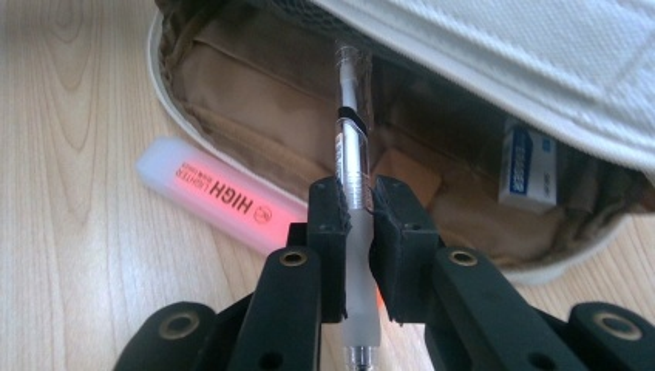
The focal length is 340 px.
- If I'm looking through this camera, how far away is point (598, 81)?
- 7.5 centimeters
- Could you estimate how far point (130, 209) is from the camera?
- 15.2 centimeters
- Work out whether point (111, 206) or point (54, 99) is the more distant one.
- Point (54, 99)
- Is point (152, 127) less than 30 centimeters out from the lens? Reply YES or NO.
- YES
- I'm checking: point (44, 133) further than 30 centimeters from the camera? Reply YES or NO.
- NO
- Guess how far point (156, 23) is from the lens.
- 16.5 centimeters
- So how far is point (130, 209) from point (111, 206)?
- 0.9 centimeters
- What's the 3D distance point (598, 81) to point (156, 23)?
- 18.0 centimeters
